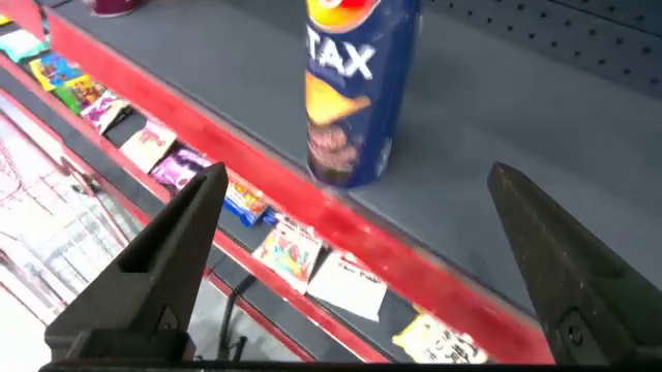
**Is the point at (464,17) nearer the camera than the blue can at (357,93) is?**
no

**How much extra distance from the camera does the point at (28,61) have compared with the point at (304,152)?**
By about 66.7 centimetres.

**Between the point at (219,346) and the point at (595,76), what's closest to the camera?**
The point at (595,76) is in front.

**Given the point at (348,308) and the point at (349,247), return the one farther from the camera.**
The point at (348,308) is the farther one.

**How much is the distance from the point at (219,346) to the blue can at (357,93)?**
Just about 110.3 centimetres.

